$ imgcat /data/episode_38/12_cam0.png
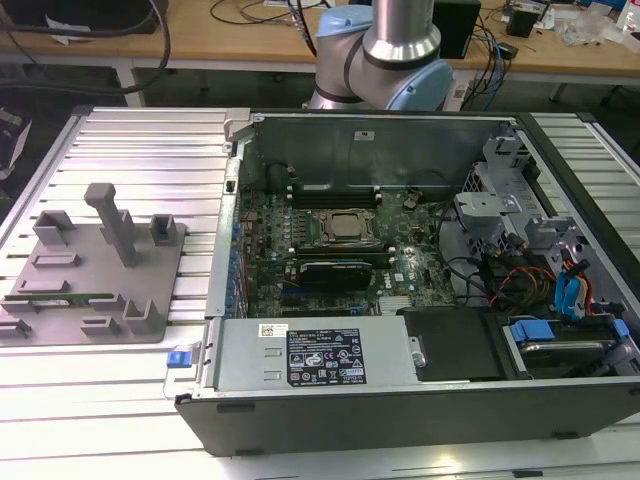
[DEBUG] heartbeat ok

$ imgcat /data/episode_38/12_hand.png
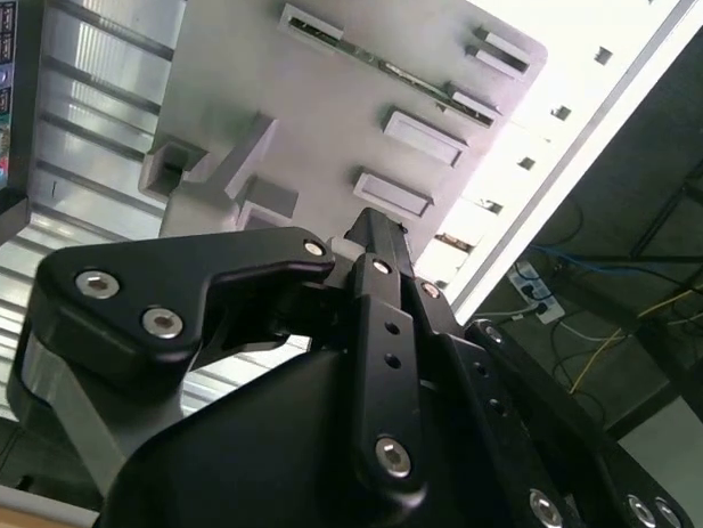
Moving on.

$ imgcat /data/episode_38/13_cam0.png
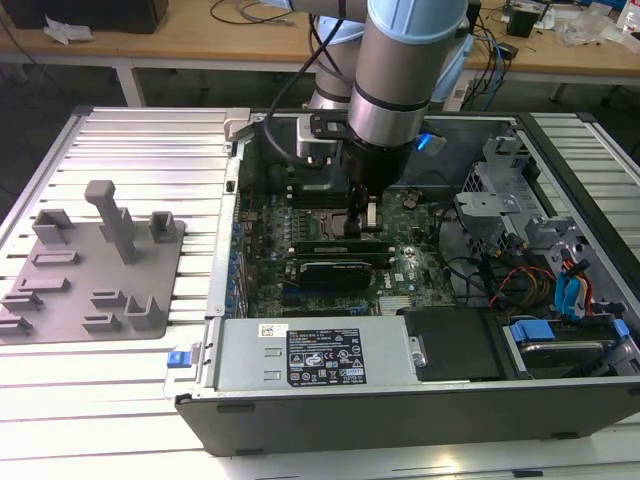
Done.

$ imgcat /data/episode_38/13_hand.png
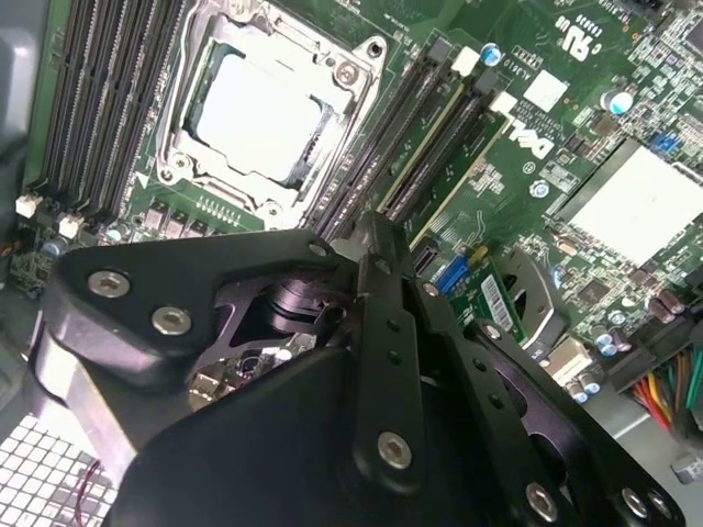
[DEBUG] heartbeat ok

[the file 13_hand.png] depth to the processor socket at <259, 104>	176 mm
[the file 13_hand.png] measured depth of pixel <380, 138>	185 mm
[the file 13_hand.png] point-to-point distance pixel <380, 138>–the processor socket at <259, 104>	52 mm
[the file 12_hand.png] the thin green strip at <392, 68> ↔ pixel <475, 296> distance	200 mm
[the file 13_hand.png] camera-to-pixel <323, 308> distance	118 mm
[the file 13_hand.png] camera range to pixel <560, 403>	105 mm
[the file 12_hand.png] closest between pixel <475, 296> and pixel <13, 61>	pixel <13, 61>
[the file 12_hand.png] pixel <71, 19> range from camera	282 mm
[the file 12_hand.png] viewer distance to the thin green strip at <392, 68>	284 mm
